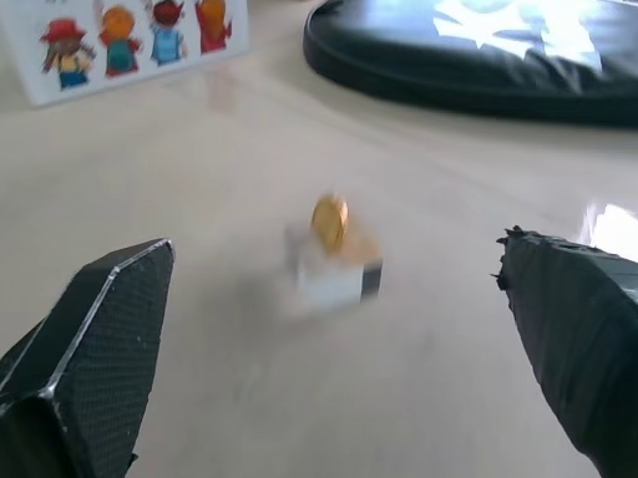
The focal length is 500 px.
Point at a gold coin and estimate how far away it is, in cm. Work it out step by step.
Position in the image: (330, 213)
Endpoints: (329, 196), (329, 252)
Span in pixels = 252 - 196 = 56 px
True span ≈ 2.3 cm
Depth = focal length · true span / span in pixels = 500 · 2.3 / 56 = 20.5 cm
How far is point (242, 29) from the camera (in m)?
0.396
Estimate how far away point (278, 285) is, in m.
0.198
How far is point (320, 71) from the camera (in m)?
0.377
